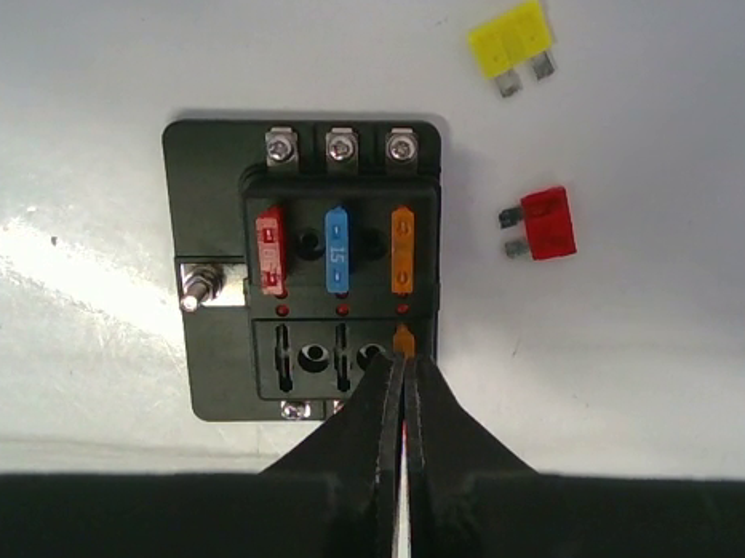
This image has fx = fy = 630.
If I wanted my jaws lined up with the small yellow fuse at x=518, y=35, how far would I slide sideways? Roughly is fine.
Approximately 31 mm right.

Which way must you shift to be aligned with the fuse box at x=306, y=219: left or right?
I'm going with left.

What direction, left or right, puts the gripper in line with the red fuse at x=270, y=235?
My answer: left.

How far must I push the gripper forward so the fingertips line up with the red fuse at x=270, y=235? Roughly is fine.
About 19 mm along the axis.

If the gripper moves 120 mm in the direction it points, is it still short of the small yellow fuse at x=518, y=35, or not?
no

how far in front of the tool tip is the fuse box at x=306, y=219, along the approach
Roughly is fine.
I'd say 28 mm.

